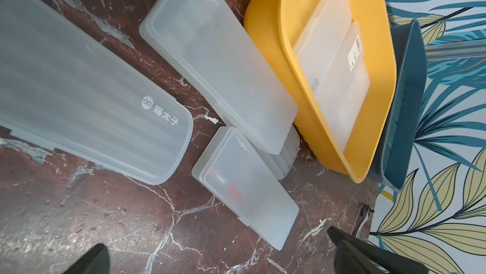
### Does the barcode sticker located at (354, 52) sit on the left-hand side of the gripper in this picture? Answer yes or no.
no

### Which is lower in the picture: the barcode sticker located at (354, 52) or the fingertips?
the fingertips

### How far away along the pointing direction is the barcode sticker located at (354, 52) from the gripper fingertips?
about 36.1 centimeters

